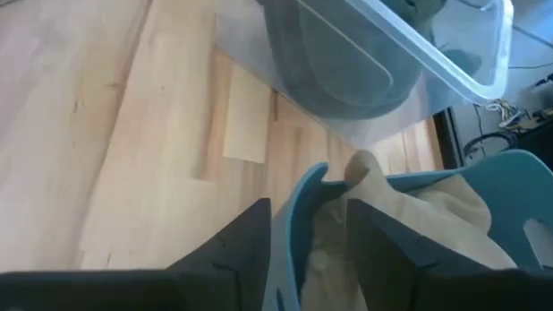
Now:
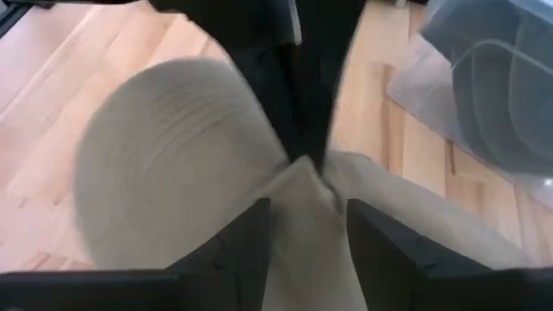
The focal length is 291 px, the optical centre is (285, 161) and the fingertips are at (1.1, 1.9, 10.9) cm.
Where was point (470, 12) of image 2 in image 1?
out of view
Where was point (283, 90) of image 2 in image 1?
out of view
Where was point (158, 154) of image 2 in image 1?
out of view
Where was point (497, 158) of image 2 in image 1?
[310, 106]
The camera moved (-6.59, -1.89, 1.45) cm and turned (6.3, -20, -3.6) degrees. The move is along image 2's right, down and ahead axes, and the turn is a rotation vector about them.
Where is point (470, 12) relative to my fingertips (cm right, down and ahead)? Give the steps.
Match in image 1: out of view, so can't triangulate
Estimated depth ≈ 20.3 cm
Right of the camera ≈ 13.1 cm
Down from the camera ≈ -10.5 cm
Offset = (right, down, depth) − fingertips = (13.1, -10.5, 20.3) − (1.1, 1.9, 10.9) = (12.0, -12.4, 9.4) cm
Would closing now pinch that exact spot? no
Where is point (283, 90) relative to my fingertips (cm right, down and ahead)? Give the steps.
Match in image 1: out of view, so can't triangulate
Estimated depth ≈ 9.6 cm
Right of the camera = (x − centre x) × depth / focal length = (283 − 285) × 9.6 / 291 = -0.1 cm
Down from the camera = (y − centre y) × depth / focal length = (90 − 161) × 9.6 / 291 = -2.3 cm
Offset = (right, down, depth) − fingertips = (-0.1, -2.3, 9.6) − (1.1, 1.9, 10.9) = (-1.2, -4.2, -1.3) cm
Would closing now pinch that exact spot? no
